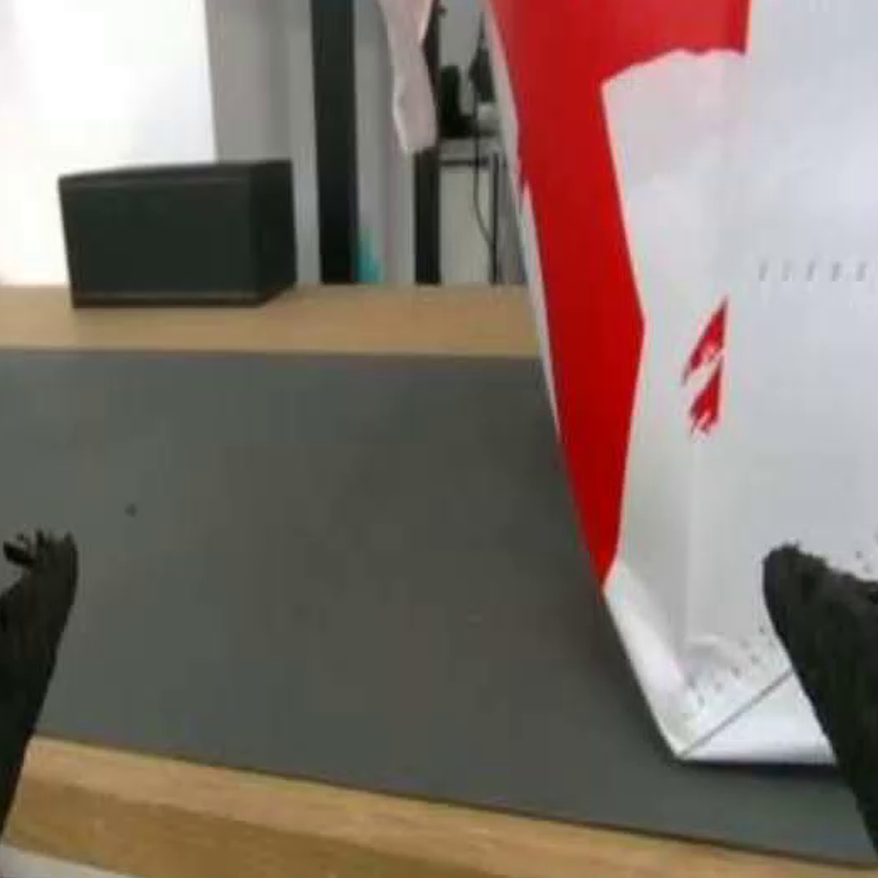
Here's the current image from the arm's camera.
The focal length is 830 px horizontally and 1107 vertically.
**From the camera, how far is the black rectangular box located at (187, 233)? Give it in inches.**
30.6

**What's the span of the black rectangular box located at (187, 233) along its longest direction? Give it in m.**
0.226

